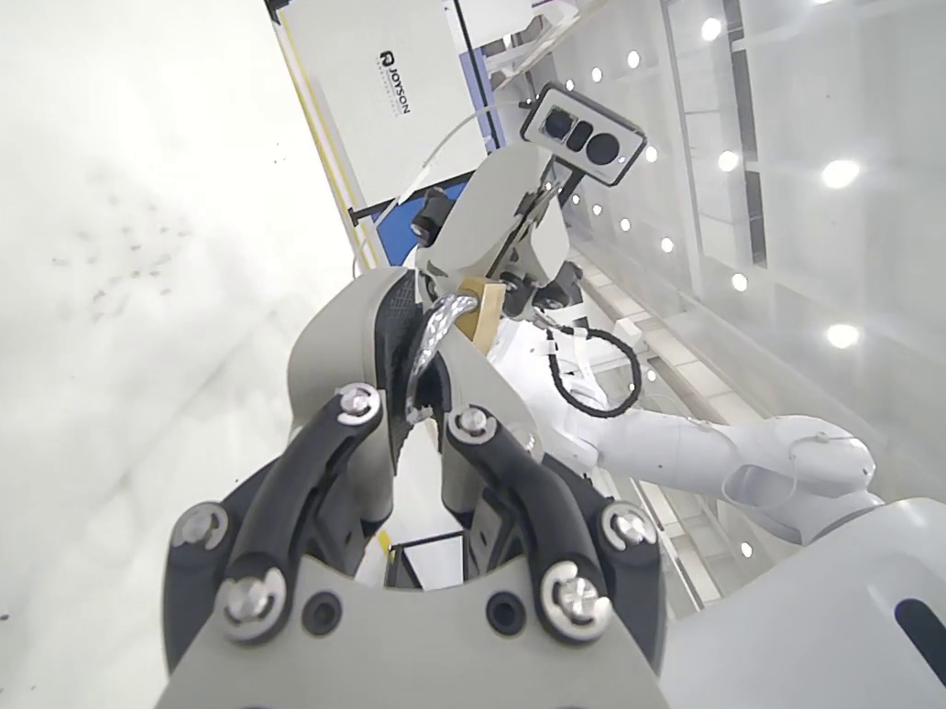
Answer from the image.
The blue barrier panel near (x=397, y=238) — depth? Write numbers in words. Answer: three hundred twenty-six centimetres
